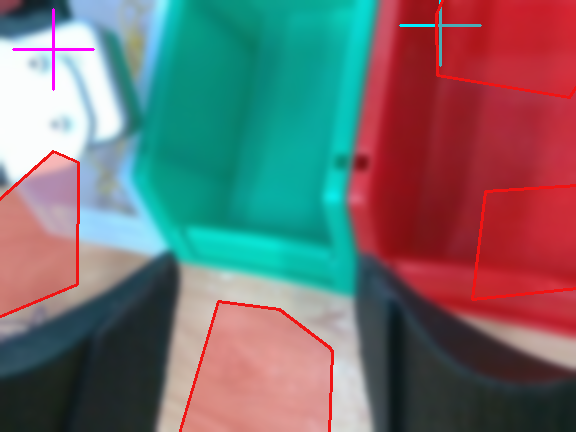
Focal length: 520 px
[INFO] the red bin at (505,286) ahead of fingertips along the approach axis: 0.029 m
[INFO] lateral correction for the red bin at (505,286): right
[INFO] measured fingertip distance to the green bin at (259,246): 0.119 m
